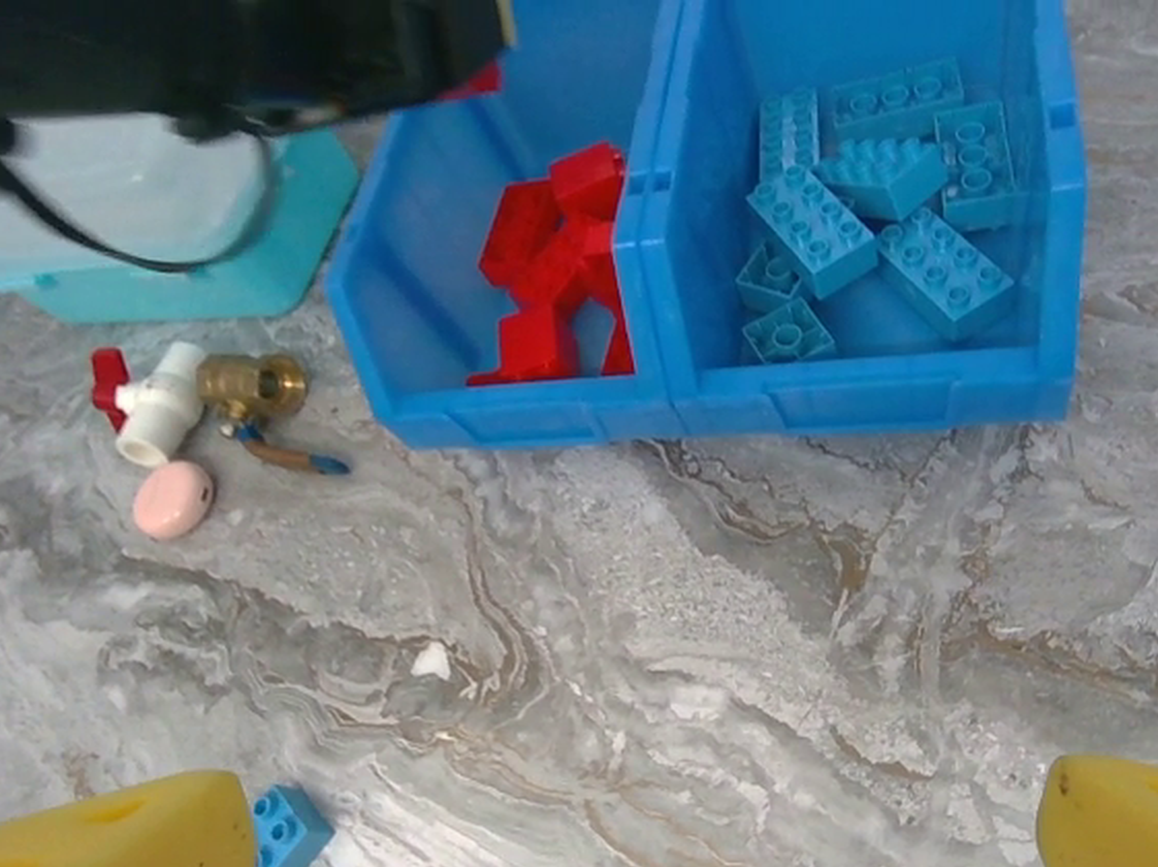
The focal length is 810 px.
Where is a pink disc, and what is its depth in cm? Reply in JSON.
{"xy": [174, 498], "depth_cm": 47.3}
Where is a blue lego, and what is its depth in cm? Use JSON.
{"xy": [279, 843], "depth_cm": 34.7}
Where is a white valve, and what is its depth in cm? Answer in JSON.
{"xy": [149, 403], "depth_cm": 49.4}
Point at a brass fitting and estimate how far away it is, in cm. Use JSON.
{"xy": [252, 384], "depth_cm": 47.3}
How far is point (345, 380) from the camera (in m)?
0.50
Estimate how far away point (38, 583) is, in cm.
50.9
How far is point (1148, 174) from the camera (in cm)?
37.6
